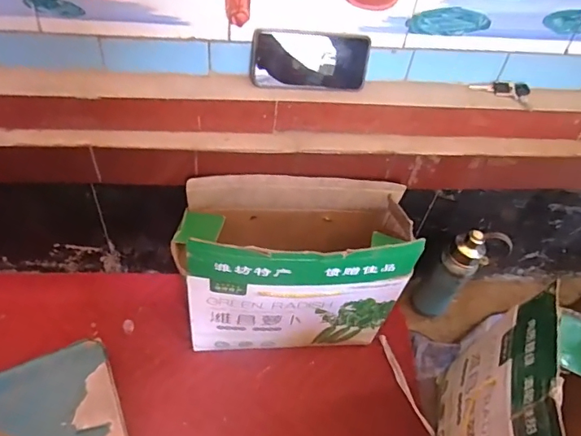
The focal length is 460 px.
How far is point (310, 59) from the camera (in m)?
0.647
